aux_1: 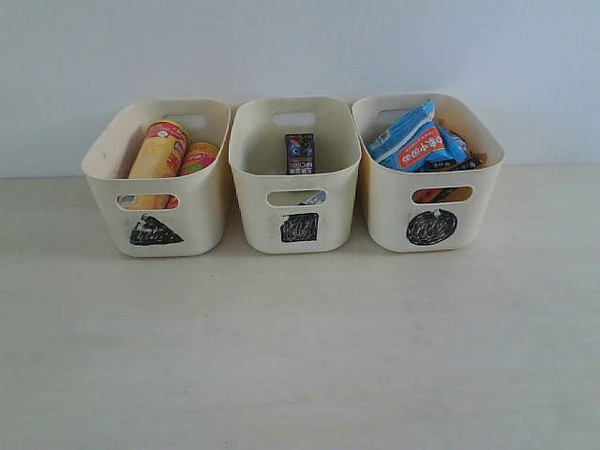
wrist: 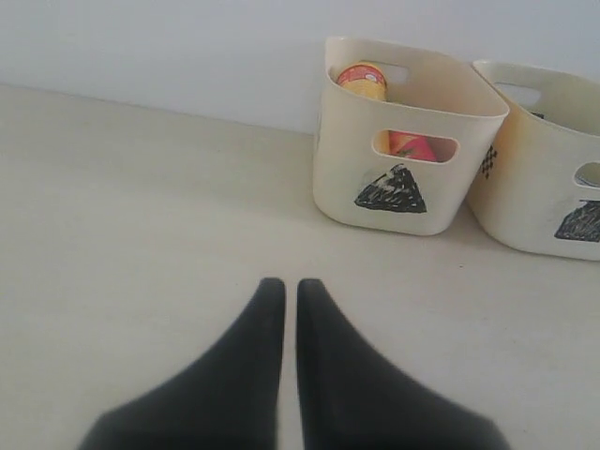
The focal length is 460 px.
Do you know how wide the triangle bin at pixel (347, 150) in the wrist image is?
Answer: about 165 mm
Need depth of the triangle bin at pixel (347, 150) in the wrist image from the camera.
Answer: about 439 mm
